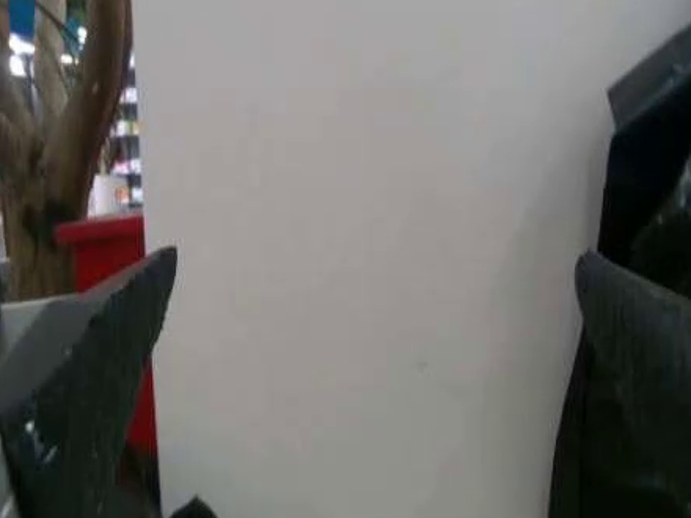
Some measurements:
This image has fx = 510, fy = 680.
**Question:** Are the camera and the point at (237, 225) separated by more than 92 centimetres? Answer in JSON.
**Answer:** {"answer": false}

**Question:** what is distance of the point at (266, 244) to the camera
(Unit: centimeters) Answer in JSON.
**Answer:** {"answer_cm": 49}

**Question:** Please give distance of the point at (237, 201) from the point at (212, 49). (Unit: centimeters) Answer in JSON.
**Answer:** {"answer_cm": 11}

